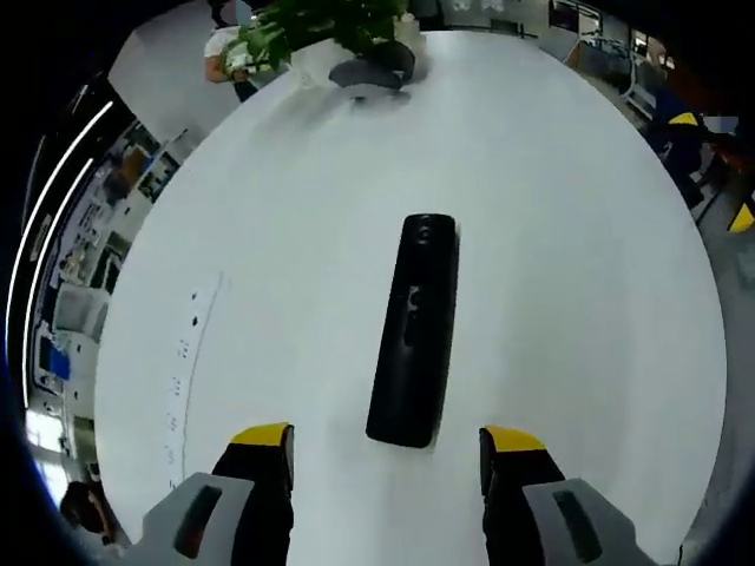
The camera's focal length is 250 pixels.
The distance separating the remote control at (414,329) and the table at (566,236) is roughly 15.2 cm.
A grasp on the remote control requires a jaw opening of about 4.3 cm.
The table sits 16.6 cm from the camera.
